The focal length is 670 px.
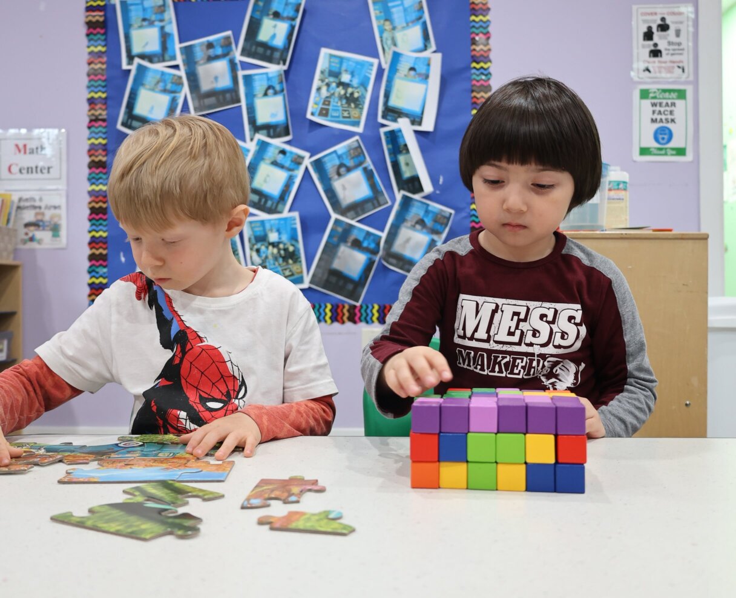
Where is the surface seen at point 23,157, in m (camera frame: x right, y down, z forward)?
(-1.39, -0.57, 2.69)

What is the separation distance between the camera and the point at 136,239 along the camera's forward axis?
0.96 m

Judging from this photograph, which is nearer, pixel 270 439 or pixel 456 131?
pixel 270 439

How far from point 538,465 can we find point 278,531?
0.26m

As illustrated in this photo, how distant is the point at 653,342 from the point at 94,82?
2.26 m

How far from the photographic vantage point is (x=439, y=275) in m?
1.05

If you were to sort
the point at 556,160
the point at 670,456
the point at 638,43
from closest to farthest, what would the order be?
the point at 670,456 < the point at 556,160 < the point at 638,43

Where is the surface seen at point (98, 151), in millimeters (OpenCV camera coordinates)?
(-1070, -585, 2648)

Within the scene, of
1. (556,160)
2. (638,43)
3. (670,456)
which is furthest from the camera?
(638,43)

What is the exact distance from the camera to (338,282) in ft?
8.60

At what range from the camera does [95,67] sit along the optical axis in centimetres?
264

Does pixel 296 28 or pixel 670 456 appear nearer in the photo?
pixel 670 456

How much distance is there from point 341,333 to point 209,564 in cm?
216

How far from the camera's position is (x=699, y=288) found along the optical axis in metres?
1.70

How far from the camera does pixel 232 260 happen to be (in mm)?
1105

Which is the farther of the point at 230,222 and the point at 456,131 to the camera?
the point at 456,131

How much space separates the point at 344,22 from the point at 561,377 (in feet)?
6.54

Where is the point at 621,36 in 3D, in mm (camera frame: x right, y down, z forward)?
(970, -1005, 2551)

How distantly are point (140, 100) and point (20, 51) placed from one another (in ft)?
1.73

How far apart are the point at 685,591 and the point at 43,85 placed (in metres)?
2.89

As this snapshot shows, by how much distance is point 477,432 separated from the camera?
0.63 meters

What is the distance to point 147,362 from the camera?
3.38 ft

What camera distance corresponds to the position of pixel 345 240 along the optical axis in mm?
2609
